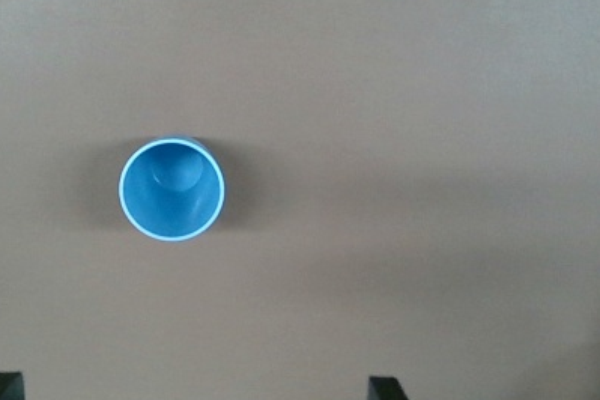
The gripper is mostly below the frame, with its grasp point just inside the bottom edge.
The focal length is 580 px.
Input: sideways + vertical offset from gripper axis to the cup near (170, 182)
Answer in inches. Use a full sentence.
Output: The end effector points straight at the cup near (170, 182) after shifting 1.9 inches left and 0.5 inches up.
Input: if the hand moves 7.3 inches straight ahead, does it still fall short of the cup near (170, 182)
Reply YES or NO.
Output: YES
